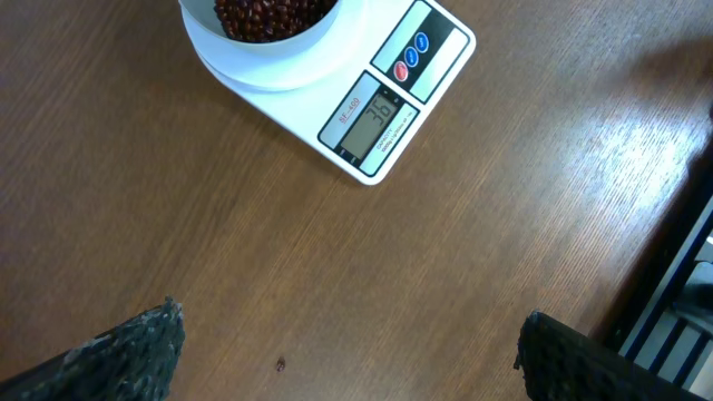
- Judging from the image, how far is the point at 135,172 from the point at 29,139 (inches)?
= 3.9
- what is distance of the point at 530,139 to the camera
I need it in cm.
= 30.6
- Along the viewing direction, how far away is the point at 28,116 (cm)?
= 31.5
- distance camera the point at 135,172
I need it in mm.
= 311
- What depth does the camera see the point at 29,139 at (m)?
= 0.314
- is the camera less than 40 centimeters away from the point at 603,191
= Yep
